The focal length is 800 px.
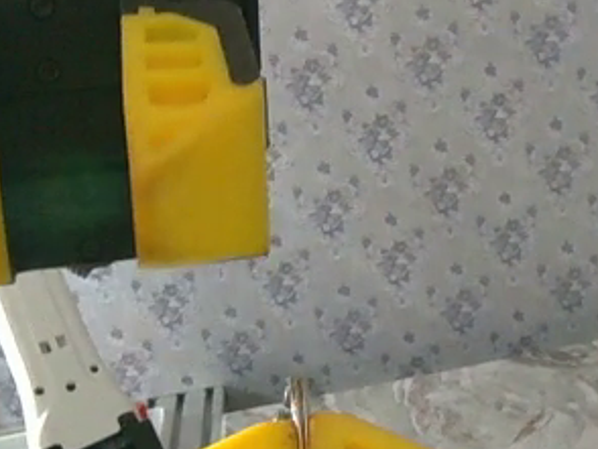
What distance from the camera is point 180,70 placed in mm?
149

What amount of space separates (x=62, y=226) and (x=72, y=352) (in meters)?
0.325

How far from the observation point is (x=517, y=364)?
76.6 cm

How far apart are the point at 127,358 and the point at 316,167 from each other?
0.271m

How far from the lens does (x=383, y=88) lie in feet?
2.454

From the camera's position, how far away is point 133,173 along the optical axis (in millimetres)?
123

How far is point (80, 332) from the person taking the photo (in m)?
0.508

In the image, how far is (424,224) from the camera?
31.21 inches

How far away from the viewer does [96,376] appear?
19.56 inches

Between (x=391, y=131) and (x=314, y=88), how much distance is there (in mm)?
86

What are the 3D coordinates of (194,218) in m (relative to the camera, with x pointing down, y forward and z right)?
(-0.001, 0.132, -0.017)

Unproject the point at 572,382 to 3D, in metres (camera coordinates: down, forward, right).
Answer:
(0.140, 0.721, 0.244)

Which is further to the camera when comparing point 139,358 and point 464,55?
point 139,358

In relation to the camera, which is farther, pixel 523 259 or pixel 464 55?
pixel 523 259

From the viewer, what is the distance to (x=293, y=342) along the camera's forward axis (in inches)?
32.24

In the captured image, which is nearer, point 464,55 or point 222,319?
point 464,55

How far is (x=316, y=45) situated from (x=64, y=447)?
16.69 inches
